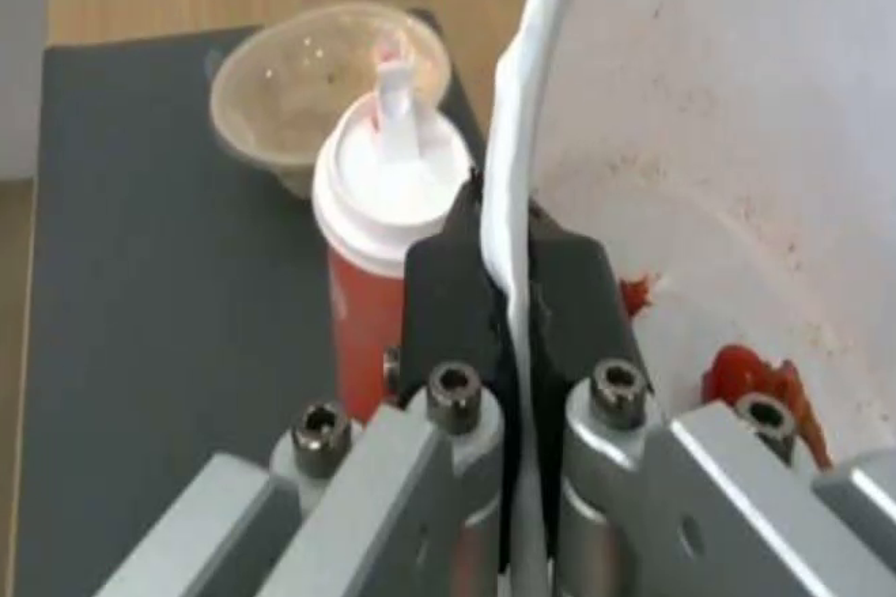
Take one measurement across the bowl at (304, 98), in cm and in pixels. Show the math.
Real span: about 20.3 cm
Opposite edges: (230, 150), (417, 20)
Apparent span = sqrt((417 - 230)^2 + (150 - 20)^2) = 228 px
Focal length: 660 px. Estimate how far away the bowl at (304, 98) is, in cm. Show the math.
Distance from the camera = focal length * real span / apparent span = 660 * 20.3 / 228 = 58.8 cm
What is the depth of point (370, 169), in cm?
33.9
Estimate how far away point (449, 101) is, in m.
0.67
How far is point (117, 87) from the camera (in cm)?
61.5
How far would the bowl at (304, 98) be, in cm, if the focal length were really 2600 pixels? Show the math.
Distance from the camera = focal length * real span / apparent span = 2600 * 20.3 / 228 = 231.5 cm
